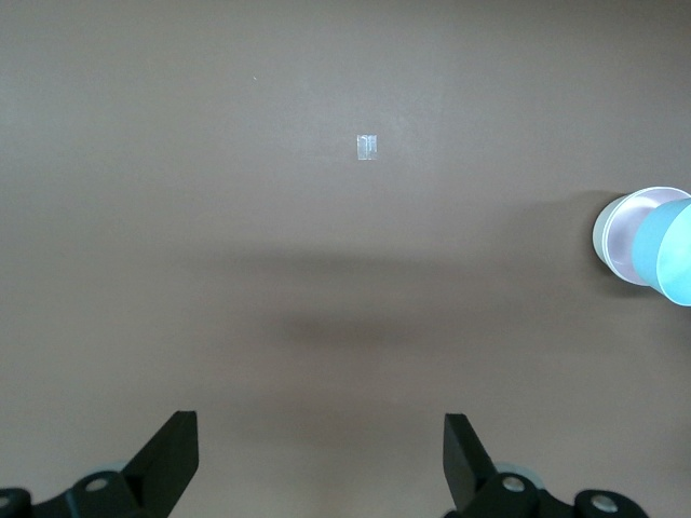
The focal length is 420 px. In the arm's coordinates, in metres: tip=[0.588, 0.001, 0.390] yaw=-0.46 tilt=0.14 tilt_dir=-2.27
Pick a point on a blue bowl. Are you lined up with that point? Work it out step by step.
Blue bowl: at (661, 253)
Where the gripper would land: (350, 245)
Offset right in the image ≈ 0.317 m
Offset up in the image ≈ 0.009 m
Image right, in the arm's axes = (cos(yaw), sin(yaw)) = (cos(-0.46), sin(-0.46)) = (0.896, -0.444)
Image up, in the arm's axes = (-sin(yaw), cos(yaw)) = (0.444, 0.896)
Move = offset right × image right + offset up × image up = 0.317 × (0.896, -0.444) + 0.009 × (0.444, 0.896) = (0.288, -0.133) m
Goal = tip + move = (0.588, 0.001) + (0.288, -0.133) = (0.876, -0.132) m
Distance to move = √(0.288² + (-0.133)²) = 0.317 m
Lined up (within 0.02 m)? 0.317 ≥ 0.02, so no
